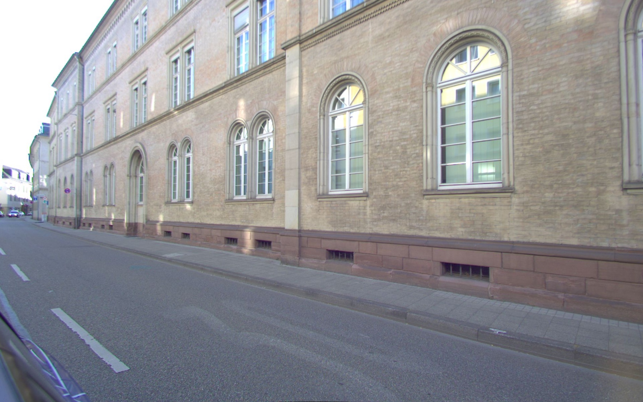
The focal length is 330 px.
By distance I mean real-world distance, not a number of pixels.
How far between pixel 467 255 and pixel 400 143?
2.48 metres

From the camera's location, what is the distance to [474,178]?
607 cm

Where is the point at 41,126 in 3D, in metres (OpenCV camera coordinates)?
(-46.59, -12.12, 56.62)

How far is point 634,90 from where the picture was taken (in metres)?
4.48

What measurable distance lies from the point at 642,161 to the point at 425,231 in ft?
10.4

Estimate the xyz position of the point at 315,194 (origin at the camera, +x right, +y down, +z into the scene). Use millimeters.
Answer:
(-22, -145, 8456)

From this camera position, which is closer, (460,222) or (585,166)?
(585,166)

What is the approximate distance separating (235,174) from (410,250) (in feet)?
24.7

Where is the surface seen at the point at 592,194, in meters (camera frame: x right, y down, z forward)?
(3.90, -0.07, 4.72)

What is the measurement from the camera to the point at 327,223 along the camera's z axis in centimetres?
823

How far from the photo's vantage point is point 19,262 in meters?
9.62

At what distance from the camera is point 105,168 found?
75.5 ft

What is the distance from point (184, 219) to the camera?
1429 cm

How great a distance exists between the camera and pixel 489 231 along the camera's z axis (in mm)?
5610

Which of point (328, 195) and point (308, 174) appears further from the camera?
point (308, 174)

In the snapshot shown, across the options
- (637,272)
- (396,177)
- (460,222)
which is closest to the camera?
(637,272)

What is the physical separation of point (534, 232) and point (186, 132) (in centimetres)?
1325

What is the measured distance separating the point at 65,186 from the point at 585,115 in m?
38.0

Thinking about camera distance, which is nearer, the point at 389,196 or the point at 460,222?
the point at 460,222

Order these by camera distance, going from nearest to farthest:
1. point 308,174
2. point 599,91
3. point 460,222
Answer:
1. point 599,91
2. point 460,222
3. point 308,174

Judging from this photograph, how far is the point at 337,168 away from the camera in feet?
29.1

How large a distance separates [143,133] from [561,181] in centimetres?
1857

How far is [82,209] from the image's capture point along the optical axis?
27283 millimetres
